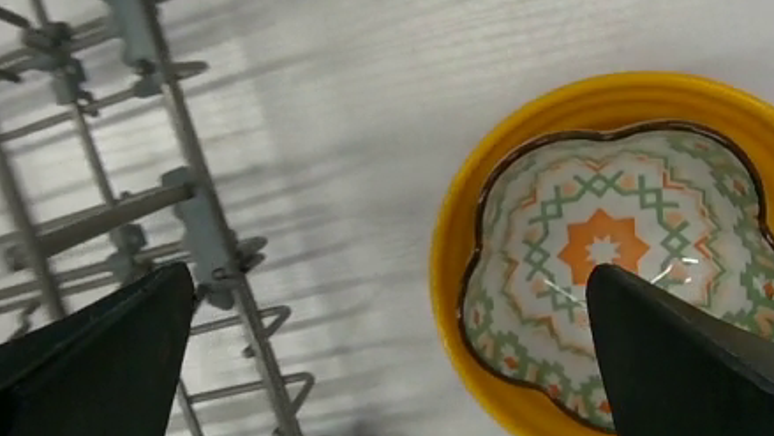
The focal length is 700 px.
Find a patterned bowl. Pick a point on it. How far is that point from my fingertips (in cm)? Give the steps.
Where the fingertips would meet: pixel (388, 281), depth ≈ 14.9 cm
Patterned bowl: pixel (660, 200), depth ≈ 22.1 cm
Ahead = object depth − fingertip depth = 22.1 − 14.9 = 7.2 cm
Right of the fingertips ≈ 8.6 cm
Down from the fingertips ≈ -1.7 cm
Straight-line distance = √(ahead² + right² + down²) = √(7.2² + 8.6² + (-1.7)²) = 11.3 cm
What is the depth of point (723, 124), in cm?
20.4
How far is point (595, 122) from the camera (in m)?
0.22
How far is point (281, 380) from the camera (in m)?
0.24
